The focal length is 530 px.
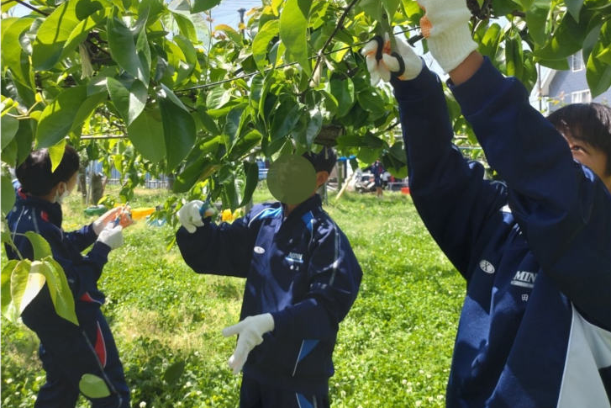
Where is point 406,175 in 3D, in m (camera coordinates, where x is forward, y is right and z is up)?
(1.53, 0.29, 0.08)

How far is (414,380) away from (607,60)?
2.41m

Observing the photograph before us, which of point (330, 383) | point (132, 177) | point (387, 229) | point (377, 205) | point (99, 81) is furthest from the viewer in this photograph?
point (377, 205)

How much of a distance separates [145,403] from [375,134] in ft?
6.14

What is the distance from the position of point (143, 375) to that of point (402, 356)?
4.93ft

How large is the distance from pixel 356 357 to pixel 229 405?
902mm

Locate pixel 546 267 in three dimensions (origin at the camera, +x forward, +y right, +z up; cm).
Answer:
(87, 39, -10)

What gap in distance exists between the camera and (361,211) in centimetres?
1079

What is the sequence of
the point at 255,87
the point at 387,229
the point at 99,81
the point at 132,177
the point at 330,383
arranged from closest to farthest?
the point at 99,81 < the point at 255,87 < the point at 330,383 < the point at 132,177 < the point at 387,229

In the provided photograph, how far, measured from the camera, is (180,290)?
450 centimetres

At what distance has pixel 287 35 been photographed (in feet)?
2.34

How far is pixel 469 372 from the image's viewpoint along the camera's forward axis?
1.08 m

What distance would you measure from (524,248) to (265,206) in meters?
1.20

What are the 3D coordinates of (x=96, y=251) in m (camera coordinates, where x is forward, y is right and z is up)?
(2.31, -0.91, -0.20)

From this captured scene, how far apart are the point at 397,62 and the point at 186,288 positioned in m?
3.92

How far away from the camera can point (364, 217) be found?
9.87 m

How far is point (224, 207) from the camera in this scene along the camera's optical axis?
1.36m

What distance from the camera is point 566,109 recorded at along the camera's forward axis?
3.69ft

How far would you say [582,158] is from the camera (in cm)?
105

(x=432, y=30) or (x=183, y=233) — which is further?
(x=183, y=233)

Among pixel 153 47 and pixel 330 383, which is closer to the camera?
pixel 153 47

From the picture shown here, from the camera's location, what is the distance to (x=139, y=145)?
707 millimetres
